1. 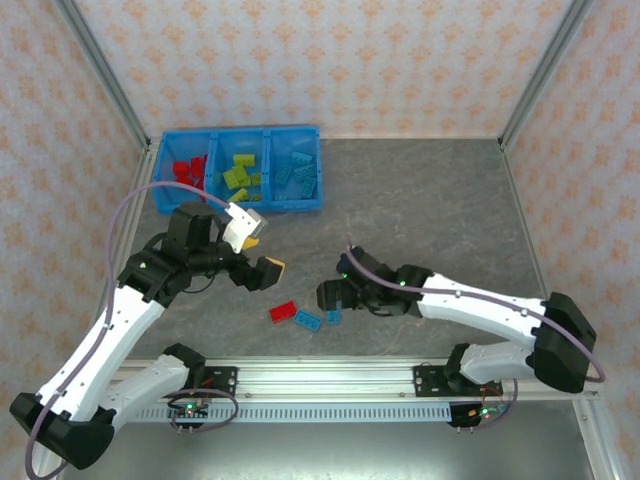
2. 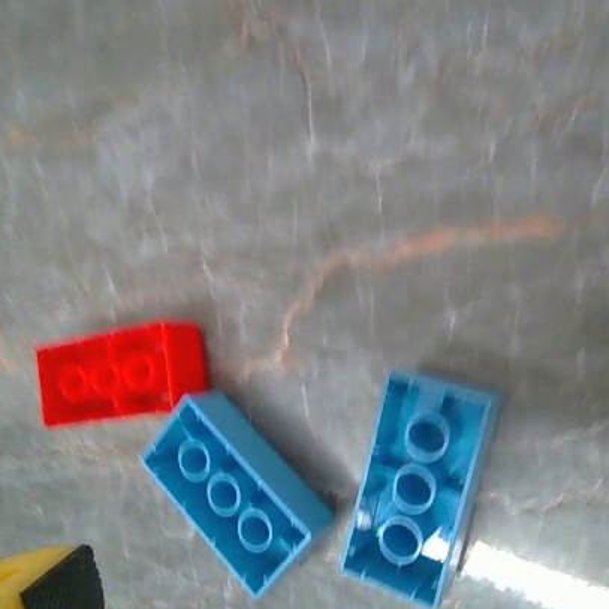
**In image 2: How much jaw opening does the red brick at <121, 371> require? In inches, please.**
Roughly 1.3 inches

